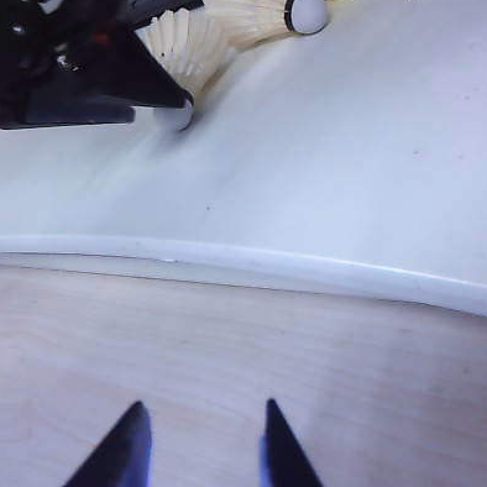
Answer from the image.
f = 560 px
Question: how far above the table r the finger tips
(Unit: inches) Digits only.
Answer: 3.2

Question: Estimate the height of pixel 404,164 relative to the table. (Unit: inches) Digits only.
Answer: 0.0

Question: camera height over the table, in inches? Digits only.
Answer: 6.1

